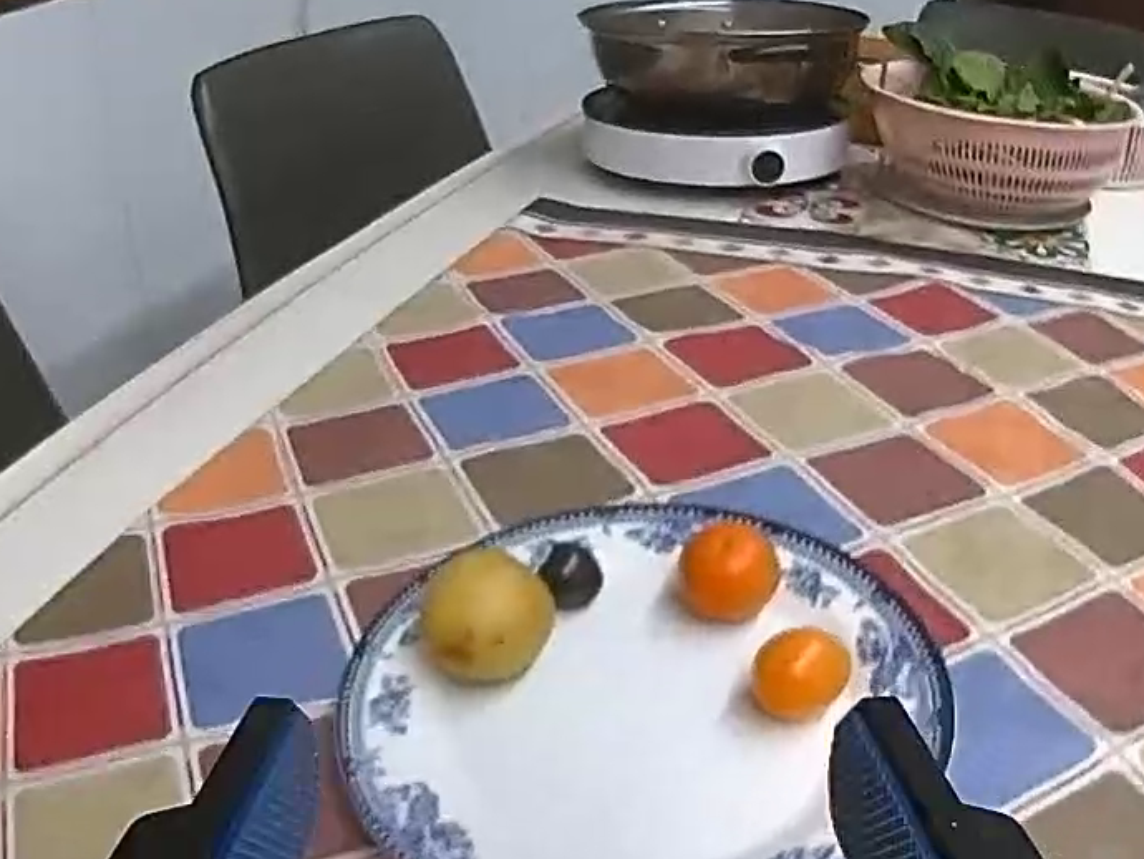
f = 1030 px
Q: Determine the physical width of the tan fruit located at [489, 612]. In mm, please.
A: 47
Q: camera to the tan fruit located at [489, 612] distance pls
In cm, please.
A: 35.2
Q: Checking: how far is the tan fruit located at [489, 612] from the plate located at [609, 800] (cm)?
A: 7.7
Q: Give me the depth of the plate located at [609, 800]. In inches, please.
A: 12.7
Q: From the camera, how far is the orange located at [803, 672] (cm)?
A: 33.8
